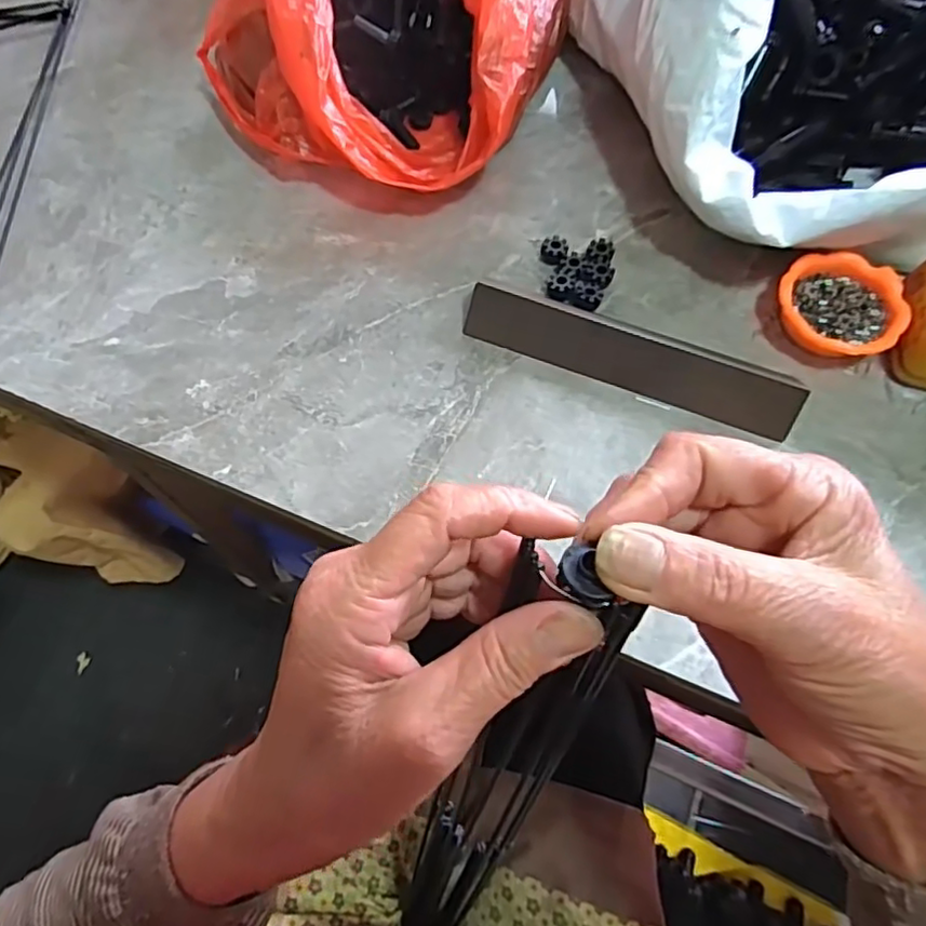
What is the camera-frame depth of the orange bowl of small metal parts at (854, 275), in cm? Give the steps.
Edge pixels: (776, 309), (911, 309)
Actual size across the view ≈ 9.1 cm
Size in pixels = 911 − 776 = 135 px
Focal length ≈ 660 px
Distance from the camera = focal length × actual size / size in pixels = 660 × 9.1 / 135 = 44.5 cm
